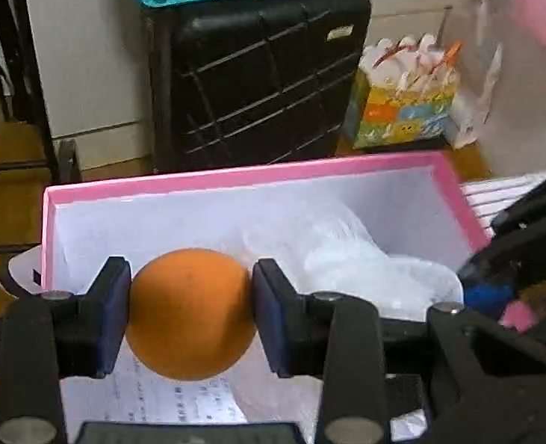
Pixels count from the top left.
> Along the optical axis, what's the offset from the surface at <515, 229> to the surface at <164, 117>? Tell me briefly.
The surface at <164, 117> is farther from the camera than the surface at <515, 229> by 678mm.
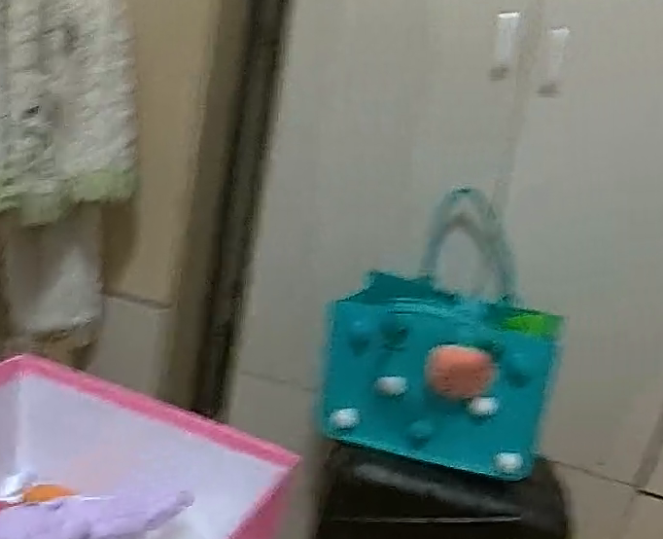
> Along the optical axis, what's the offset from the surface at <379, 499> to the surface at <114, 249>? Tell me briefly.
The surface at <114, 249> is farther from the camera than the surface at <379, 499> by 373mm.
